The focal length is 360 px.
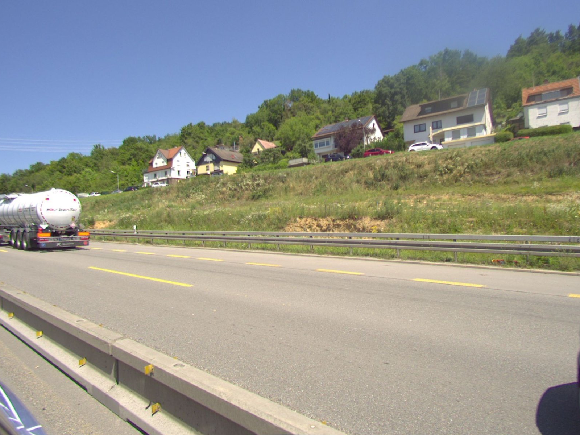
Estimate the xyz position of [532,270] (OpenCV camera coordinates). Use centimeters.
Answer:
(646, 137, 962)

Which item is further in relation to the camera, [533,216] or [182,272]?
[533,216]

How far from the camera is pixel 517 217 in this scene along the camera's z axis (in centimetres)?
1497

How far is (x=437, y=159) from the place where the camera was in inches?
1527

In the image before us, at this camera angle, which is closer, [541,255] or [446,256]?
[541,255]

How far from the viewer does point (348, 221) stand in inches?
829

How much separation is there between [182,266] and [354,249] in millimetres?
8152

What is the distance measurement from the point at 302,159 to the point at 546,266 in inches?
2312

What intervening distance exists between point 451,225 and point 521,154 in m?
23.6

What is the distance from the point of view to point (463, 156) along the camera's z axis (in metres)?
37.3

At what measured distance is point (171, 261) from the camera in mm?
13829

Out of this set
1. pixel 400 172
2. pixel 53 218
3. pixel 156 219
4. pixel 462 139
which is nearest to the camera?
pixel 53 218

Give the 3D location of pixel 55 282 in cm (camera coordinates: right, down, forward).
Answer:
(-588, 159, 911)

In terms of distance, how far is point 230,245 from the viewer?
21958 mm

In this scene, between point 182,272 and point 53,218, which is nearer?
point 182,272

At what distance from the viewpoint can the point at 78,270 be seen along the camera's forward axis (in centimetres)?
1161

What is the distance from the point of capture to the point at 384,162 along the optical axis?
42.7 metres

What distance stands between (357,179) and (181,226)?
20.4 metres

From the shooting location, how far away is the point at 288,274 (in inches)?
392

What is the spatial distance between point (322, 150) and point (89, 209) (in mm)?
56415

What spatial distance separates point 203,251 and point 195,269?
7.45 meters

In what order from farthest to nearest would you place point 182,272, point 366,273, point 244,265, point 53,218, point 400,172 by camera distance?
point 400,172
point 53,218
point 244,265
point 182,272
point 366,273

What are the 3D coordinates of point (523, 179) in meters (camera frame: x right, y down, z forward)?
(20.52, -3.24, 31.65)
